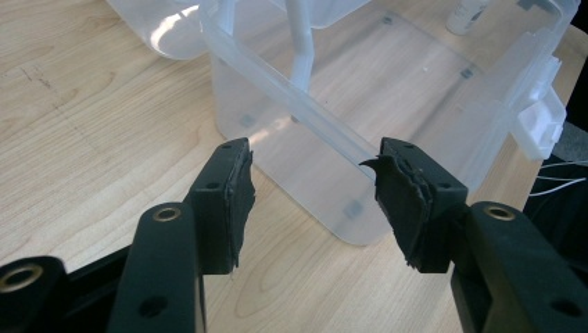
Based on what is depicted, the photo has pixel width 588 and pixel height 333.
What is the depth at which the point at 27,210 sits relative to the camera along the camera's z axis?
0.649ft

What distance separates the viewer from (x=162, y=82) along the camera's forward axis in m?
0.27

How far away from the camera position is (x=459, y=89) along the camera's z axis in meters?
0.34

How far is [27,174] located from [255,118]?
0.17 m

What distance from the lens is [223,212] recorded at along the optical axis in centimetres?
7.9

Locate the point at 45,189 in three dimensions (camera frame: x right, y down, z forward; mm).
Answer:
(-173, 16, 207)

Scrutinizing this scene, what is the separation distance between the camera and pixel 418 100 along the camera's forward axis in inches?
12.66

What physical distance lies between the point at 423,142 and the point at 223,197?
10.26 inches

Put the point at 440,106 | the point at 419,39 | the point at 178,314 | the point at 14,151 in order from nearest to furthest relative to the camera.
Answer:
1. the point at 178,314
2. the point at 14,151
3. the point at 440,106
4. the point at 419,39

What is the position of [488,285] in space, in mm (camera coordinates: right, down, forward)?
(39, 24, 60)

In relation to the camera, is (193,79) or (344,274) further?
(193,79)

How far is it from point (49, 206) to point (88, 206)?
0.078 ft

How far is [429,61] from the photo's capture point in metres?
0.36

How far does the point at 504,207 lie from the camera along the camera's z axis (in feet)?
0.24

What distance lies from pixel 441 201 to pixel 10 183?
264 millimetres

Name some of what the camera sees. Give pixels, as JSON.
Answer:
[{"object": "clear plastic box", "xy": [388, 131]}]

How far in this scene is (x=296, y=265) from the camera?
212 mm

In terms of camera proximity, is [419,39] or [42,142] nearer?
[42,142]
